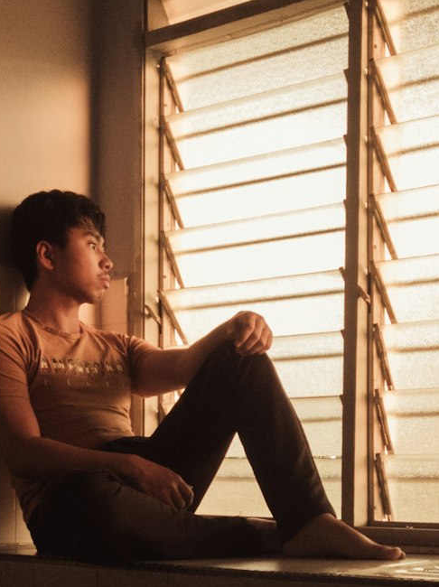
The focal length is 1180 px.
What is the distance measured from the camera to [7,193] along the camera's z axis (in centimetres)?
351

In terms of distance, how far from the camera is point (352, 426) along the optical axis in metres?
3.08

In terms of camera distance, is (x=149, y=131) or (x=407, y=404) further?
(x=149, y=131)

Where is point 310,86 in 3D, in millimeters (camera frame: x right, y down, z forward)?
(259, -587, 3389)

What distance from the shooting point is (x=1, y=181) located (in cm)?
350

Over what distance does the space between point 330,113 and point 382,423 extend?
89cm

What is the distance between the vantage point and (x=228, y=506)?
3.44 metres

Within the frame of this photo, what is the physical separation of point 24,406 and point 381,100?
49.2 inches

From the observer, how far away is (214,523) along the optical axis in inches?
108

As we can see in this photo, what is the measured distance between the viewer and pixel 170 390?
11.0 ft

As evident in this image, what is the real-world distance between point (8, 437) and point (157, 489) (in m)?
0.44

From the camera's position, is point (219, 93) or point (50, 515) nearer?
point (50, 515)

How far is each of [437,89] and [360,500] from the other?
1098 mm

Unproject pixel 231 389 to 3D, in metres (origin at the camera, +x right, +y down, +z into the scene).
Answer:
(0.03, 0.24, 2.90)

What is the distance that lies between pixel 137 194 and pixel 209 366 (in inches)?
37.8

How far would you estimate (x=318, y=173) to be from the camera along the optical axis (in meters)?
3.33

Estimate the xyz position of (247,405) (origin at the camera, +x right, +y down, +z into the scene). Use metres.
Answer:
(0.07, 0.27, 2.87)

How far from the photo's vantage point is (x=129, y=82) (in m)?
3.81

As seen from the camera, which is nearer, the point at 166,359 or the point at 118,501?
the point at 118,501

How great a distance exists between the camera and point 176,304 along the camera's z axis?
3.65 m

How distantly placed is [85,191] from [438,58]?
124 cm
